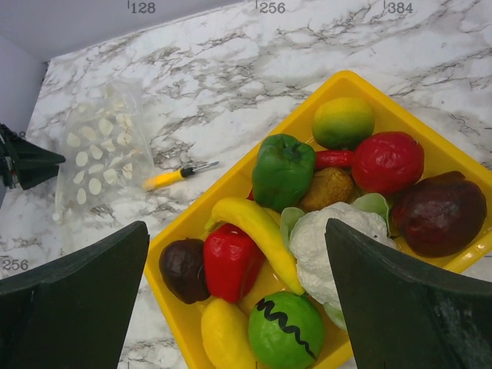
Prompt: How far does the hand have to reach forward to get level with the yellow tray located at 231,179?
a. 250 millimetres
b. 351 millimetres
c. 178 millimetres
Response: c.

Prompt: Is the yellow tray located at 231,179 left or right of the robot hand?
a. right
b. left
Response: b.

